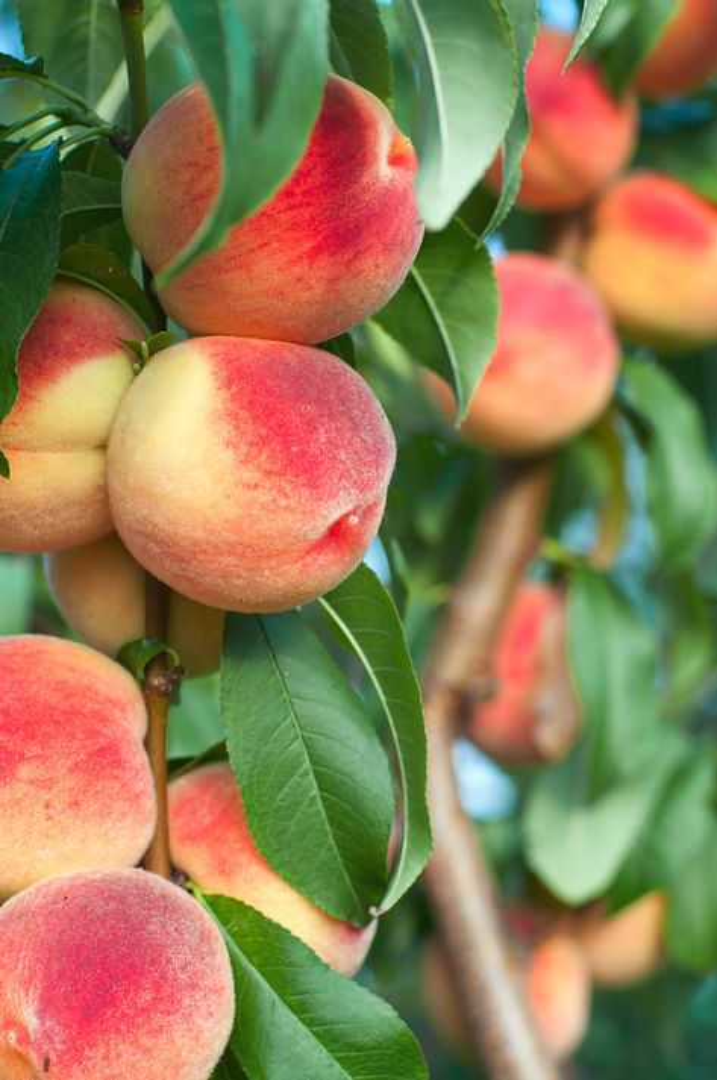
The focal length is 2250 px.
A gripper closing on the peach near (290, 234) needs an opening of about 6.6 centimetres.
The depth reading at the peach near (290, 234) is 50.9 centimetres.
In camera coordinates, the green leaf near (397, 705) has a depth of 57.6 centimetres.
